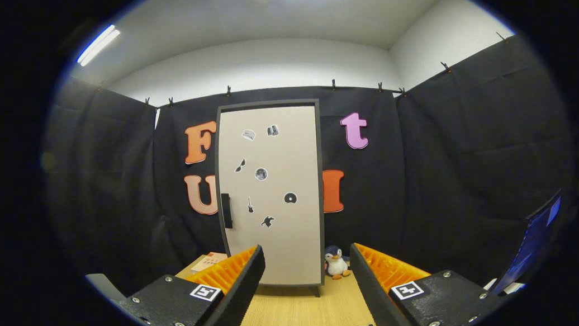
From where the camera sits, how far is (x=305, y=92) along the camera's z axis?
1230 millimetres

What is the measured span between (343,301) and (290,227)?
0.441 meters

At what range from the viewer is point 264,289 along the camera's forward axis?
63.9cm

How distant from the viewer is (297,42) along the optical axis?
1.685 m

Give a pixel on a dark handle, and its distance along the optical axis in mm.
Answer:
[226, 209], 596 mm

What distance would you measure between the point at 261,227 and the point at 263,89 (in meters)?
1.091

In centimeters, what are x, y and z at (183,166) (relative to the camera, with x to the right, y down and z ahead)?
(-75.6, 1.7, 114.1)

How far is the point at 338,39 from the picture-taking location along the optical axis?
5.566ft

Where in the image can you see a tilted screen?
[535, 237]

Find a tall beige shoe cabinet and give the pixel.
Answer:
(271,192)

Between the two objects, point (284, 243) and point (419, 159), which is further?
point (419, 159)

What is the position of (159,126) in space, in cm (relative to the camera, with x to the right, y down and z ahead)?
(-105.3, -35.0, 116.8)

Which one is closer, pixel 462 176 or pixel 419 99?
pixel 462 176

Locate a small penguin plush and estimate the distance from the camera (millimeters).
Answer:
(337, 263), 713 millimeters

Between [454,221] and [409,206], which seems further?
[409,206]

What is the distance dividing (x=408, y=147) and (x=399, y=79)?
1.209m

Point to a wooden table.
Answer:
(299,315)

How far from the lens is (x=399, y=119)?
119.5 centimetres

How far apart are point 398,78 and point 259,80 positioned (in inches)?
62.37

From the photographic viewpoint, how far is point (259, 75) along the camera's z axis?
1.605 m

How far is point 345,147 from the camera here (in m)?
1.166

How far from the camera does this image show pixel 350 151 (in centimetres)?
116.2
